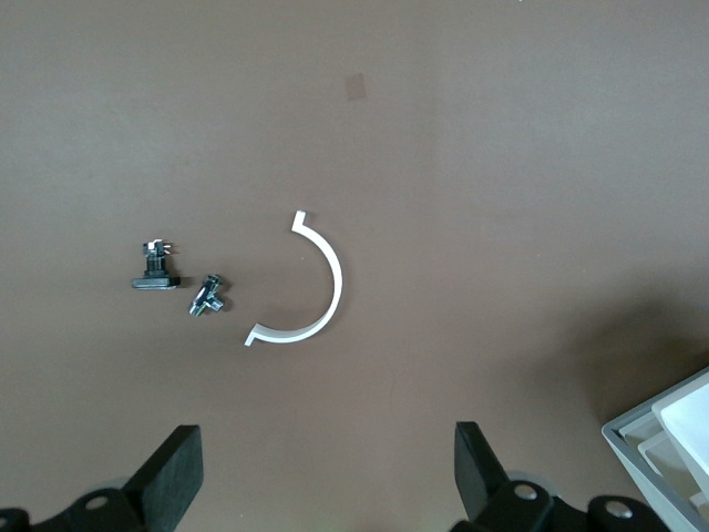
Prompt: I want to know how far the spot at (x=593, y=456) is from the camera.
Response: 608 millimeters

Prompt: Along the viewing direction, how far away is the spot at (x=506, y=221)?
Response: 549 millimeters

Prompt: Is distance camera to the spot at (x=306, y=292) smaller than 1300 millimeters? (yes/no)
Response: yes

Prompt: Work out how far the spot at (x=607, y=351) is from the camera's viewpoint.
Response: 578 millimeters

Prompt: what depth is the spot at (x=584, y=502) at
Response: 622 millimeters

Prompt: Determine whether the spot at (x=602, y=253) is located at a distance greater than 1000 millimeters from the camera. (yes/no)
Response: no

